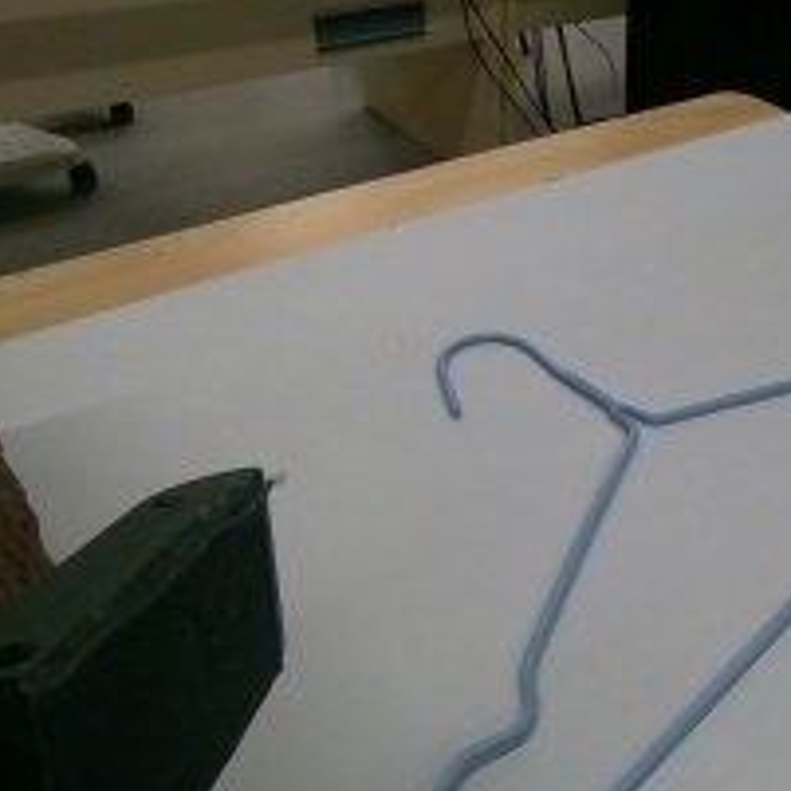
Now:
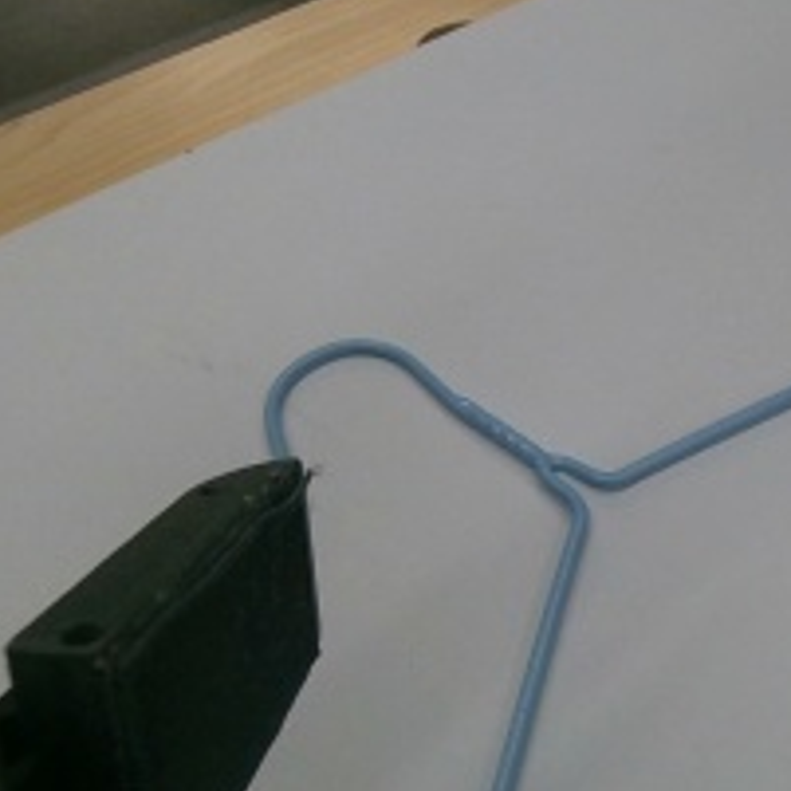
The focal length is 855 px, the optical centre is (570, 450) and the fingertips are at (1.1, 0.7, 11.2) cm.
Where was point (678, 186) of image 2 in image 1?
[712, 270]
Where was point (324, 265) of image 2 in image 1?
[476, 294]
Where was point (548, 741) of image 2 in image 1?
[596, 560]
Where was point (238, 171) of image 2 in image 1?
[421, 240]
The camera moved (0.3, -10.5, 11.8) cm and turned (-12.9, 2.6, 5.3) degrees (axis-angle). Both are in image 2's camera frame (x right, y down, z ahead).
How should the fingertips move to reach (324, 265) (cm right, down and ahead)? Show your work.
In image 1: (476, 294)
Lens distortion: small
Without the rotation = (476, 294) rotated by (12.9, -2.6, -5.3) degrees = (404, 94)
Disparity in y = 94 − 265 = -171 px
Pixels from centre = 94 − 450 = -356 px
Depth = (focal length × move down − pixels from centre × move ahead) ÷ disparity = (855 × (-10.5) − (-356) × 11.8) ÷ (-171) = (-8977.5 − (-4200.8)) ÷ (-171) = -4776.7 ÷ (-171) = 27.9 cm
Right of the camera = (x − centre x) × depth ÷ focal length = (324 − 570) × 27.9 ÷ 855 = -8.0 cm
Down from the camera = (y − centre y) × depth ÷ focal length = (265 − 450) × 27.9 ÷ 855 = -6.0 cm
Offset = (right, down, depth) − fingertips = (-8.0, -6.0, 27.9) − (1.1, 0.7, 11.2) = (-9.1, -6.7, 16.7) cm
Between the fingers? no
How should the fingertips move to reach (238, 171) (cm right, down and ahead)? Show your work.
In image 1: (421, 240)
Lens distortion: small
Without the rotation = (421, 240) rotated by (12.9, -2.6, -5.3) degrees = (336, 36)
Disparity in y = 36 − 171 = -135 px
Pixels from centre = 36 − 450 = -414 px
Depth = (focal length × move down − pixels from centre × move ahead) ÷ disparity = (855 × (-10.5) − (-414) × 11.8) ÷ (-135) = (-8977.5 − (-4885.2)) ÷ (-135) = -4092.3 ÷ (-135) = 30.3 cm
Right of the camera ≈ -11.9 cm
Down from the camera ≈ -10.0 cm
Offset = (right, down, depth) − fingertips = (-11.9, -10.0, 30.3) − (1.1, 0.7, 11.2) = (-13.0, -10.7, 19.1) cm
Between the fingers? no
